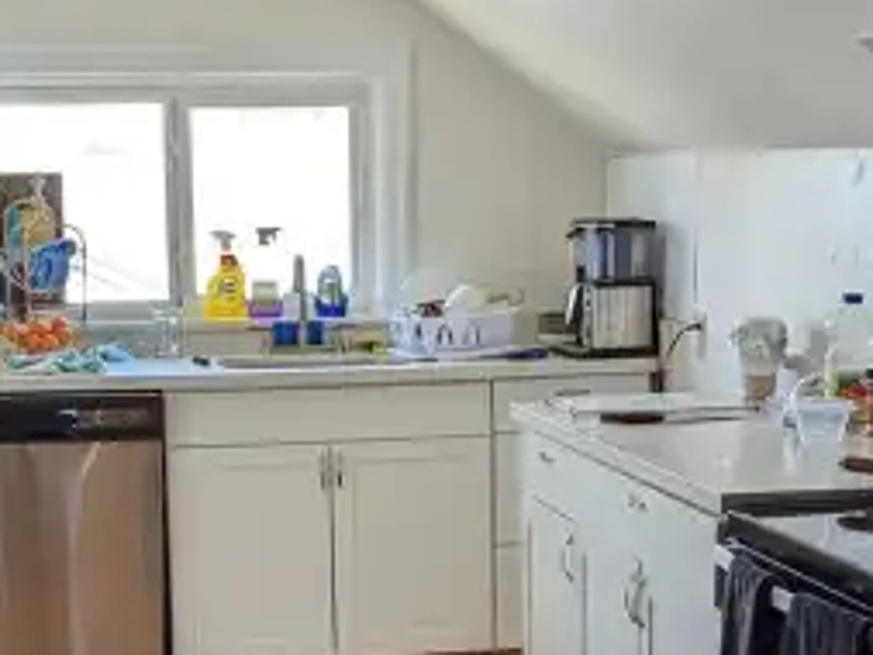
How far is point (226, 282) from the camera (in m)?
5.949
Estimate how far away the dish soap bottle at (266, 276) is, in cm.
602.0
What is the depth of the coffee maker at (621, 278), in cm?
569.1
